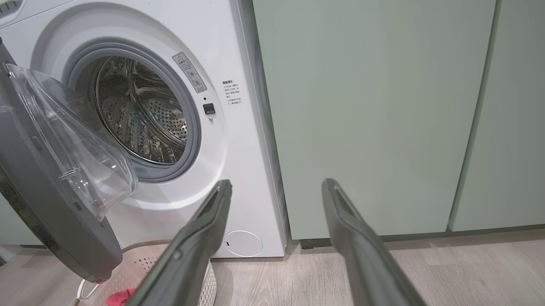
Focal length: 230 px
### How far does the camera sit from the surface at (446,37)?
41.1 cm

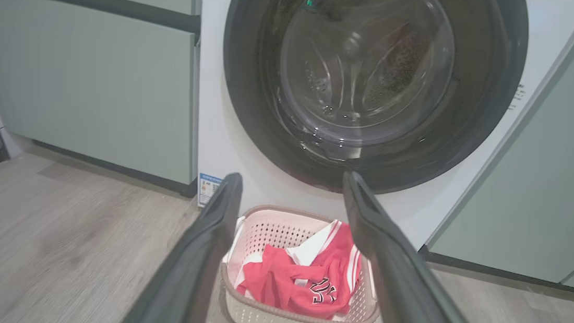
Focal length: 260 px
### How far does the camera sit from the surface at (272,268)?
47.2 cm

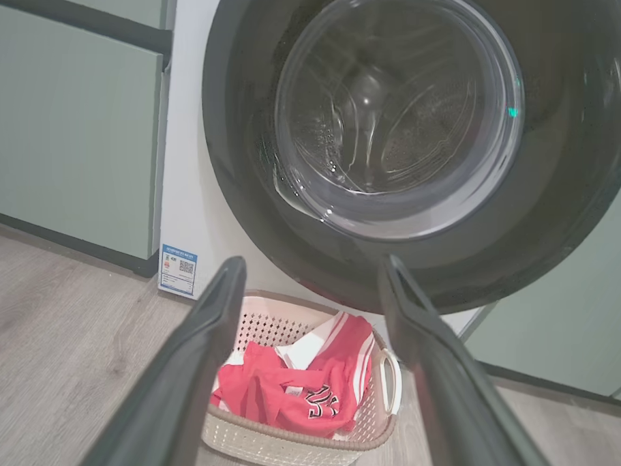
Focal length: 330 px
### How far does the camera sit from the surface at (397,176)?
54.7 cm

